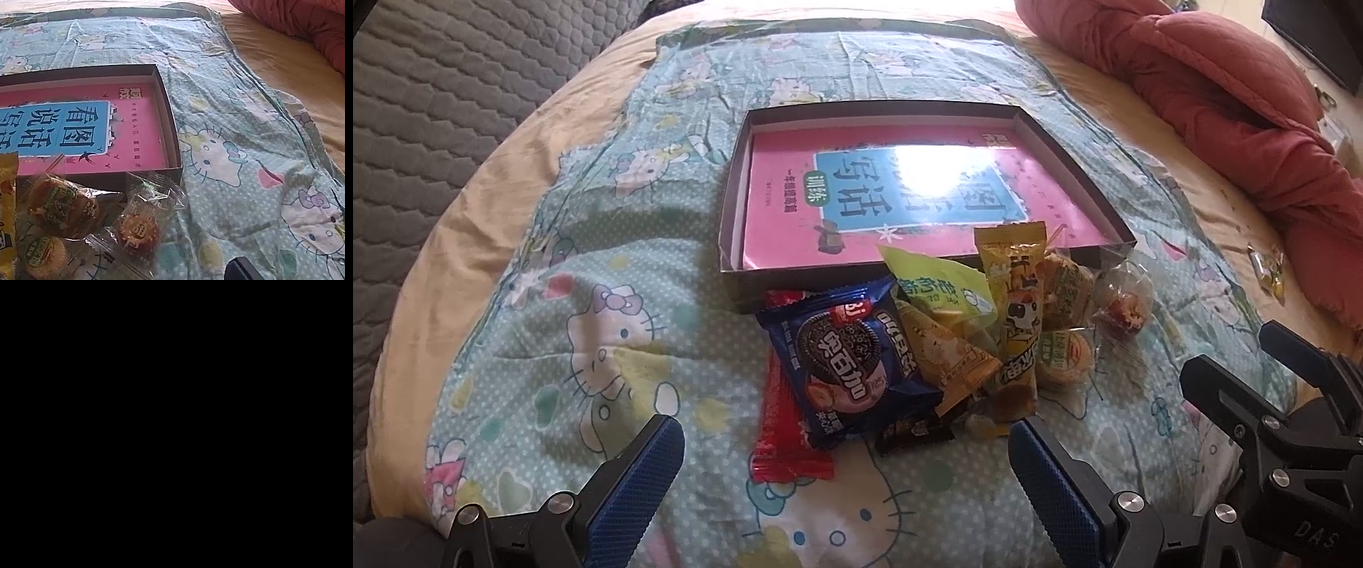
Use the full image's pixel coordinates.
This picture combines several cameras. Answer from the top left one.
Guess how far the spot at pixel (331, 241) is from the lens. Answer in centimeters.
23.5
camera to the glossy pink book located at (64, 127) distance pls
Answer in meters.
0.324
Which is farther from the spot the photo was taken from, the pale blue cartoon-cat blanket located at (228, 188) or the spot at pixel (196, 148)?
spot at pixel (196, 148)
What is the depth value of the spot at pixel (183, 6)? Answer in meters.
0.755
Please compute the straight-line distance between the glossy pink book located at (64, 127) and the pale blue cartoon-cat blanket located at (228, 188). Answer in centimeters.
19.9
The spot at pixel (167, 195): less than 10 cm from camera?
No
